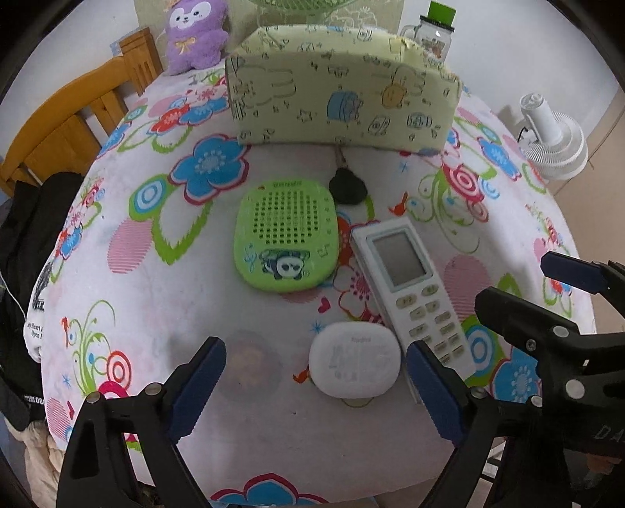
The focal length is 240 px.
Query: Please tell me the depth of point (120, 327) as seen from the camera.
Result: Approximately 13.8 cm.
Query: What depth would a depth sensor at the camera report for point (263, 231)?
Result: Approximately 16.6 cm.
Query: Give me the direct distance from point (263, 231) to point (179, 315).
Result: Approximately 8.4 cm.
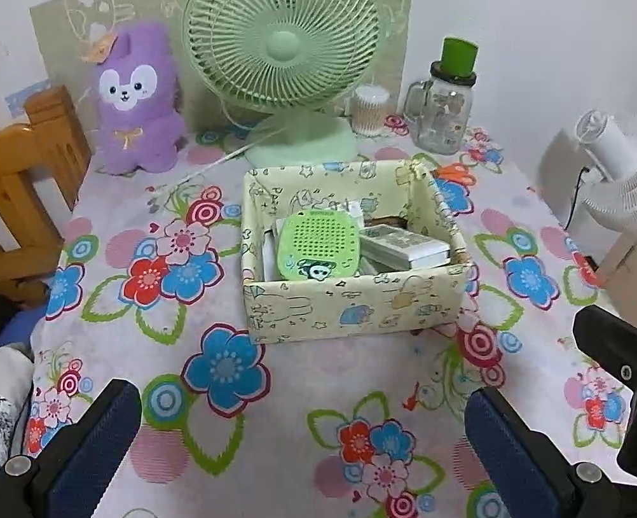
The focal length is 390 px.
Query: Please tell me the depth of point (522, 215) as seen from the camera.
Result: Approximately 52.0 cm.
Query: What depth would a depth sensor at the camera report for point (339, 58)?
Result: Approximately 37.4 cm.
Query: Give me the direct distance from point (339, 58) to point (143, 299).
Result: Approximately 33.7 cm.
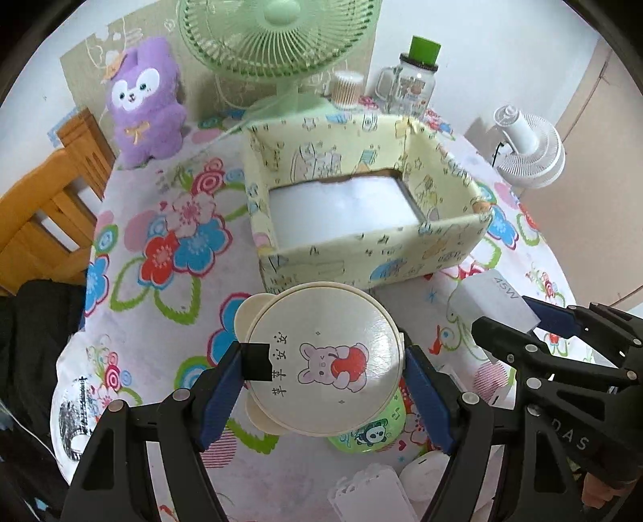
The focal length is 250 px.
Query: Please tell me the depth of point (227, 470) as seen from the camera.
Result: Approximately 15.9 cm.
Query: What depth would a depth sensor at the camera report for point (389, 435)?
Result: Approximately 17.7 cm.
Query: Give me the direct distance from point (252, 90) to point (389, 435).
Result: Approximately 56.6 cm.
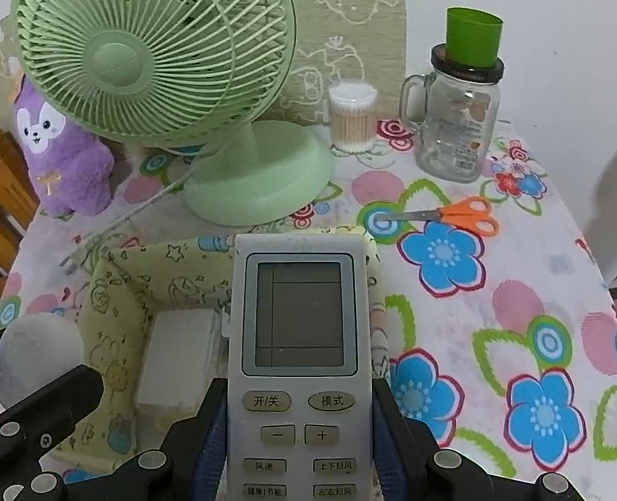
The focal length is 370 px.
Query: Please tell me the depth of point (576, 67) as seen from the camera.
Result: Approximately 39.7 cm.
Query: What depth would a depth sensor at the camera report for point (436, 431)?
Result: Approximately 23.5 cm.
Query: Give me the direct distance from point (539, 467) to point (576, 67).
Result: Approximately 53.3 cm.
